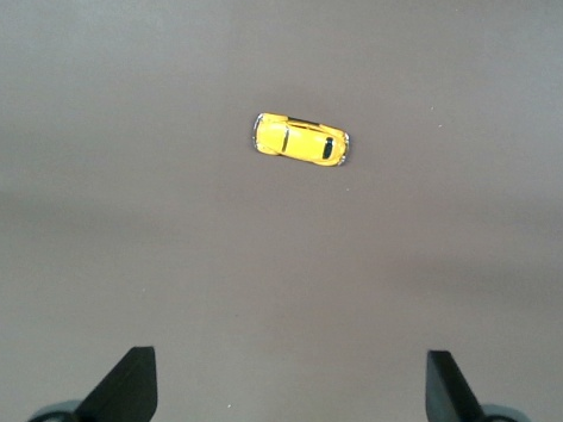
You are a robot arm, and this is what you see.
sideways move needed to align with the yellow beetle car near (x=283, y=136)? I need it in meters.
Left: 0.03 m.

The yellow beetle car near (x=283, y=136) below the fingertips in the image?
No.

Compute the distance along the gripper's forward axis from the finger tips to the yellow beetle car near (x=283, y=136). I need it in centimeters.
Roughly 38 cm.

